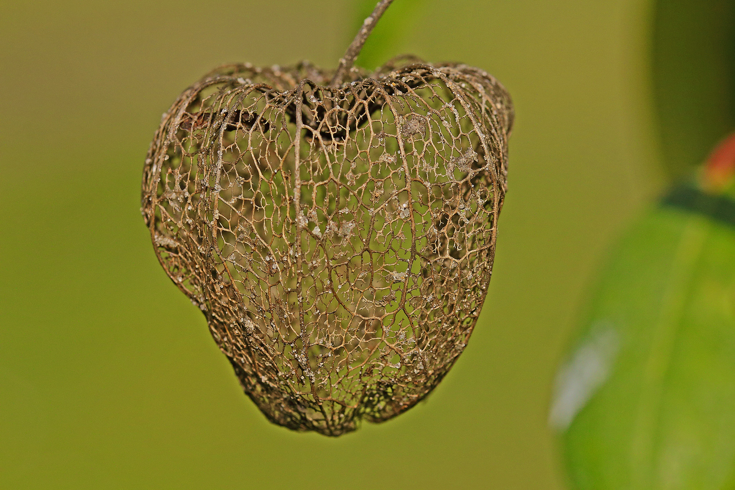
### Is pixel [712, 271] set back farther from the camera than the dried physalis husk?
yes

### Distance from pixel [408, 357] to the dried physalis husk located at [333, 228]? Reply in plain English.
About 1.7 centimeters.

### Work out how far pixel [669, 363] is from the camera's viewpoint. Reply in plain English.
It's about 10.3 centimeters away.

### Tell me the distance between the camera and pixel [296, 268]. Reply in plain English.
7.9 centimeters, roughly.

### How far off is pixel [296, 268] from pixel [712, 271]? Reply in plain English.
Somewhere around 6.5 centimeters.

### Could you estimate how far pixel [408, 357] is from the camera? Reply in plain English.
I'd say 8.1 centimeters.

